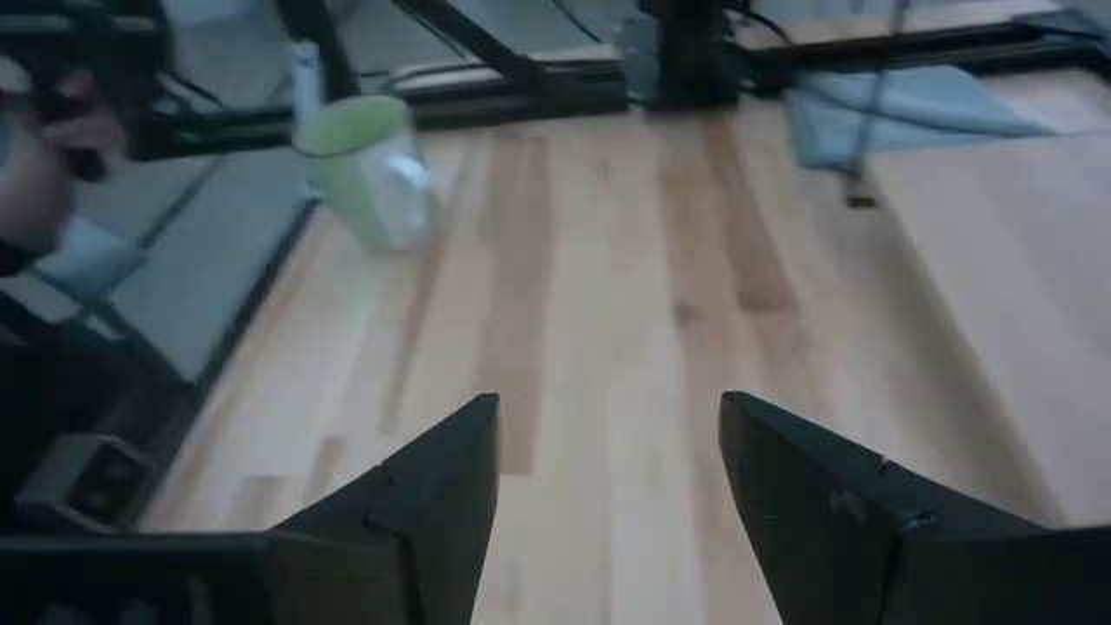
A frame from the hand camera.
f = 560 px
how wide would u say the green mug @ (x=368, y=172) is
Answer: Approx. 7.8 centimetres.
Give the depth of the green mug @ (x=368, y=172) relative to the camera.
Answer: Approx. 39.8 centimetres.
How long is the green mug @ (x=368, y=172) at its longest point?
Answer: Approx. 12.2 centimetres.
